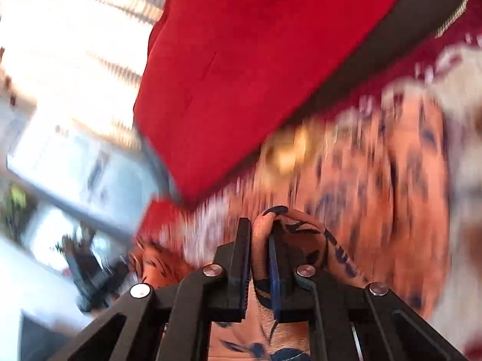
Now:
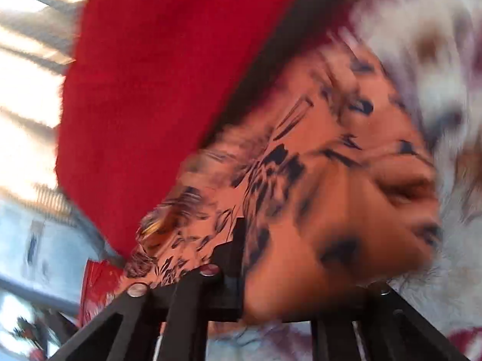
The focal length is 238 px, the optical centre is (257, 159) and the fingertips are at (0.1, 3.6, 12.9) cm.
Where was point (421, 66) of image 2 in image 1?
[475, 133]
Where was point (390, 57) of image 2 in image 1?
[454, 112]
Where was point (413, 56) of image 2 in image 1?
[472, 122]
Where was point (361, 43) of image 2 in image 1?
[435, 88]
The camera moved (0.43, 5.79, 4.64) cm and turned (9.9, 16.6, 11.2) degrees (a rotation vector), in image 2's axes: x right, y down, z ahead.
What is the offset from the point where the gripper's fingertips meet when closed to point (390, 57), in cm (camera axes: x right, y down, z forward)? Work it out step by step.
In image 1: (454, 112)
Lens distortion: significant, but it mostly cancels in the depth
Corrected for the turn = (454, 112) rotated by (-9.9, -16.6, -11.2) degrees = (349, 133)
Parallax in y = 133 − 57 = 76 px
Pixels from centre = 133 − 159 = -26 px
Depth = (focal length × move down − pixels from centre × move ahead) / parallax = (238 × 5.79 − (-26) × 4.64) / 76 = (1378.02 − (-120.64)) / 76 = 1498.66 / 76 = 19.7 cm
Right of the camera ≈ 13.5 cm
Down from the camera ≈ -10.3 cm
From the fingertips = (right, down, depth) − fingertips = (13.5, -10.3, 19.7) − (0.1, 3.6, 12.9) = (13.4, -13.9, 6.8) cm
If I closed now, would that point be between the fingertips? no
